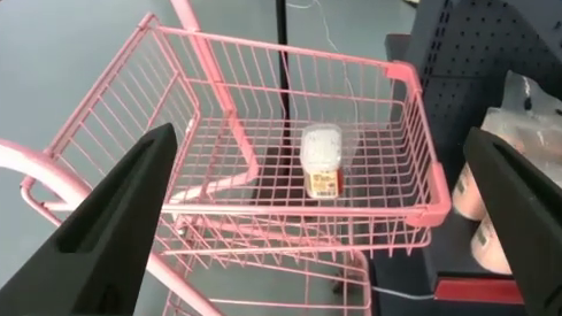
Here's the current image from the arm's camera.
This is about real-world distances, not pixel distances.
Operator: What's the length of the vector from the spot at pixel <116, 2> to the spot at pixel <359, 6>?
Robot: approx 4.4 feet
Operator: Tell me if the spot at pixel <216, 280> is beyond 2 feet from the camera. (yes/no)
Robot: yes
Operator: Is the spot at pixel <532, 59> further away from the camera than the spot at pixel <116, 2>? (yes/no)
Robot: no
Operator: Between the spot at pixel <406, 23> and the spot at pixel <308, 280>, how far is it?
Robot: Around 5.0 feet, point to point.
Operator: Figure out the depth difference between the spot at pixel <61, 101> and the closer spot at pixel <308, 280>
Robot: It's 1.9 feet deeper.
